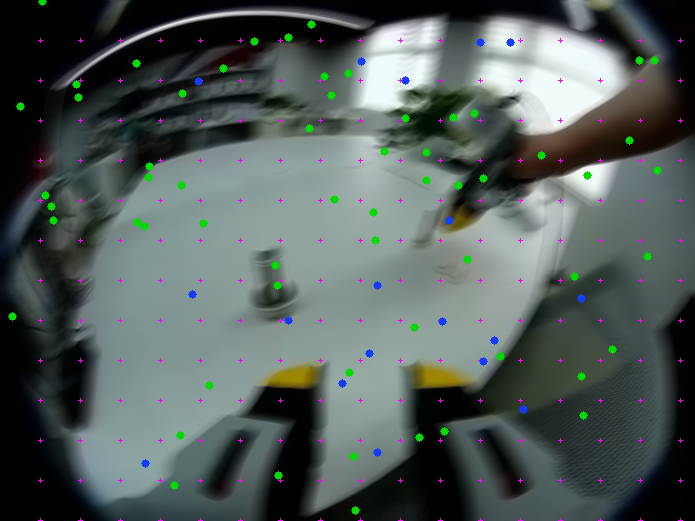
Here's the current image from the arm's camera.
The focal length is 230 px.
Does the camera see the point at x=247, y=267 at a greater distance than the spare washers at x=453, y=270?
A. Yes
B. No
B. No
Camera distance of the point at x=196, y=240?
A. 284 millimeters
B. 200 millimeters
A. 284 millimeters
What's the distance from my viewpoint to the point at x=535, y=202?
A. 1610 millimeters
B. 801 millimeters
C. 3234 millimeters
B. 801 millimeters
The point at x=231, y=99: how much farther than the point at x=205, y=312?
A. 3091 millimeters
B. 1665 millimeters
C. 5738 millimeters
A. 3091 millimeters
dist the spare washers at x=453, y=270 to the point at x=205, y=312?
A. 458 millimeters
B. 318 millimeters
B. 318 millimeters
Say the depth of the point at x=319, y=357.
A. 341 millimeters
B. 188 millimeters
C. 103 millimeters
B. 188 millimeters
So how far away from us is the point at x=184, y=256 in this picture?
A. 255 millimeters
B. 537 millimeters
A. 255 millimeters
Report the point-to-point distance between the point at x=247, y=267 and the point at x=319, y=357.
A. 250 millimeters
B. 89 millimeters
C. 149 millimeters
C. 149 millimeters
